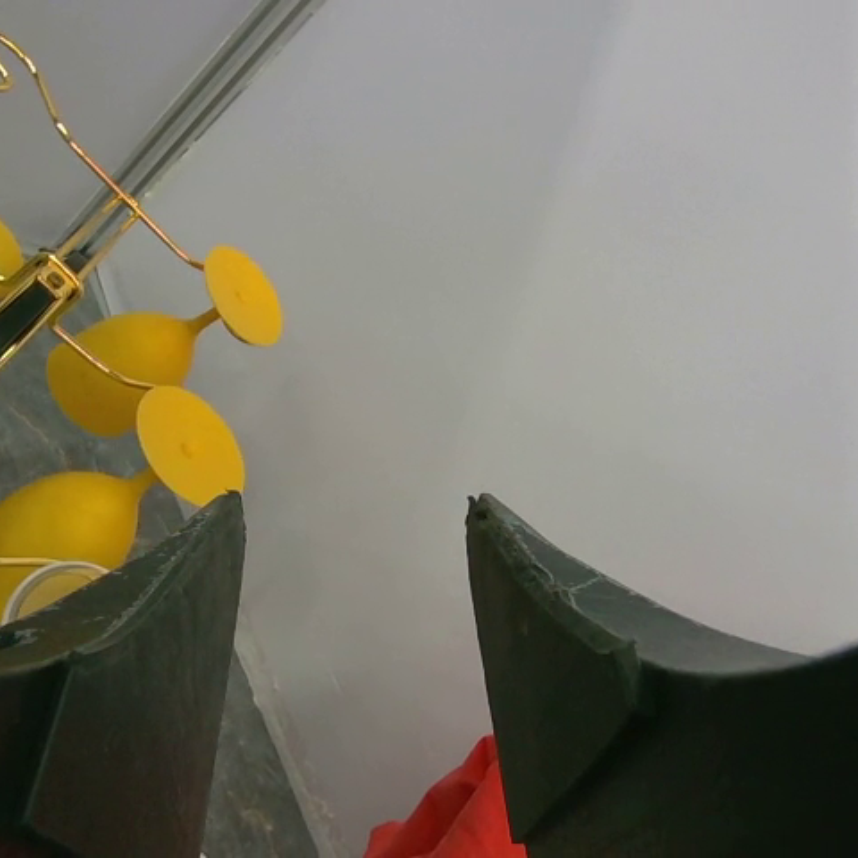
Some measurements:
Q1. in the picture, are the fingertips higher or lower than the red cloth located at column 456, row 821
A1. Higher.

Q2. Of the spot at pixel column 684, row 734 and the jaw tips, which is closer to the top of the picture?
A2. The jaw tips.

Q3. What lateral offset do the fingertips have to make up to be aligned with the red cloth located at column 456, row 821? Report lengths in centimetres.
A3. Right by 4.7 cm.

